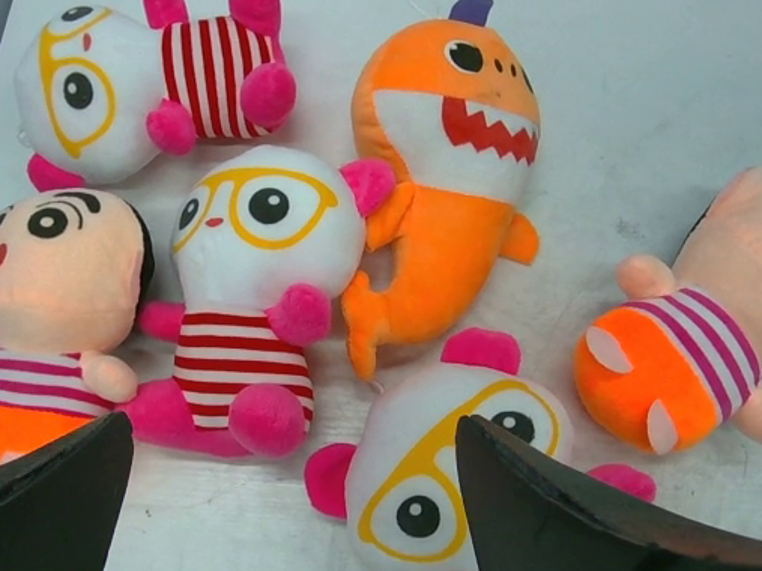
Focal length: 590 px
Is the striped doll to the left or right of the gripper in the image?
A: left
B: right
A

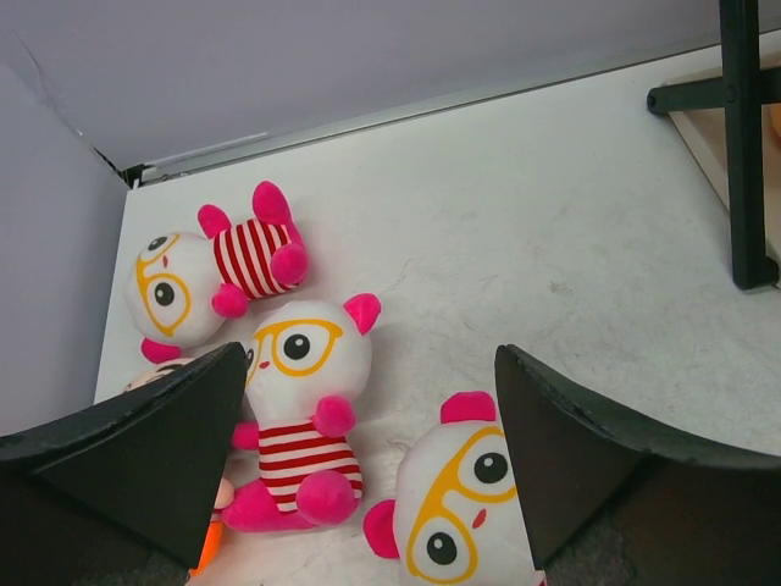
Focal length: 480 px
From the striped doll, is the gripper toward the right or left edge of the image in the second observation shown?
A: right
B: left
A

